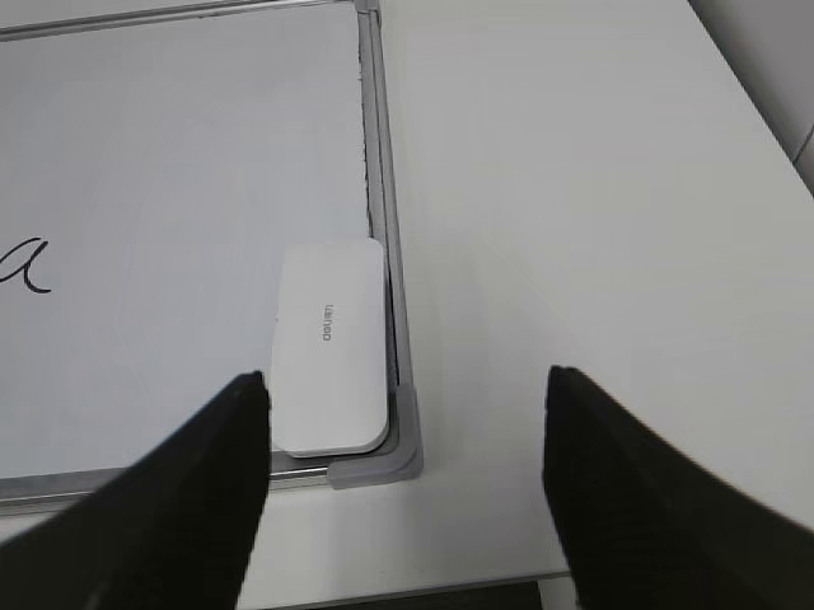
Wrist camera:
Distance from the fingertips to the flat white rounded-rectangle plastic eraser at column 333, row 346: 0.208 meters.
